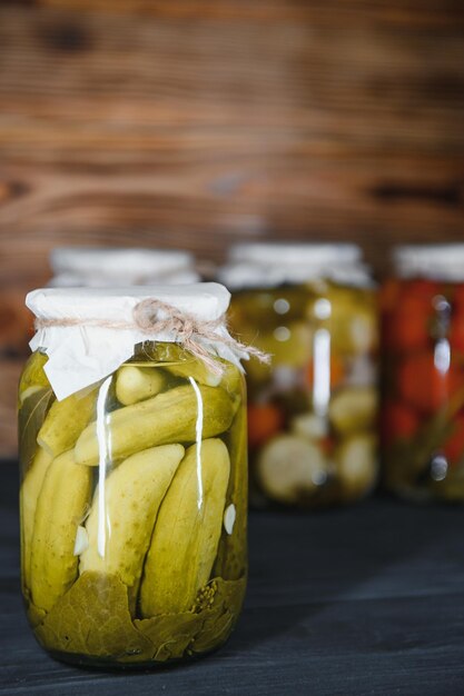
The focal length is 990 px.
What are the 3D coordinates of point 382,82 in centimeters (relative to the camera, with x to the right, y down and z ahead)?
(19, -33, 125)

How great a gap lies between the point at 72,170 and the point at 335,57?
35 cm

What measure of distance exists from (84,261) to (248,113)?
34 centimetres

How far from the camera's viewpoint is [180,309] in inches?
24.9

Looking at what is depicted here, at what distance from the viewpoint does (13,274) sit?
1.19 metres

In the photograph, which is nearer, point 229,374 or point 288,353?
point 229,374

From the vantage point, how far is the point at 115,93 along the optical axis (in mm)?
1187

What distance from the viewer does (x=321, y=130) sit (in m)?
1.24

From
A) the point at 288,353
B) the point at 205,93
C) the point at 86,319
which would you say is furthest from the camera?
the point at 205,93

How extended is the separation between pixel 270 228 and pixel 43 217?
28 centimetres

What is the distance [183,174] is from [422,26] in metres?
0.35

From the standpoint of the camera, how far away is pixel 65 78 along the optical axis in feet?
3.86

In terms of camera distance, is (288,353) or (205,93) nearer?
(288,353)

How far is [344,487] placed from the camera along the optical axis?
3.45 ft

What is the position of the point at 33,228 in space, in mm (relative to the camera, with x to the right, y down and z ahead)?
(-238, -143, 1189)

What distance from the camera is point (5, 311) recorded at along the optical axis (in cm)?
119

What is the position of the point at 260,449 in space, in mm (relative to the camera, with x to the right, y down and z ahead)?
(30, 105, 1023)

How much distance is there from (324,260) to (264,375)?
0.44 feet

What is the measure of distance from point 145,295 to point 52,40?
657mm

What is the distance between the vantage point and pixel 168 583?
2.10 feet

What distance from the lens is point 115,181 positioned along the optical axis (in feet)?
3.94

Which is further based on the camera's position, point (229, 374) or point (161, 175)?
point (161, 175)

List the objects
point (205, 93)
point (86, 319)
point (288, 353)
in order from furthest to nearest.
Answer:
point (205, 93) → point (288, 353) → point (86, 319)
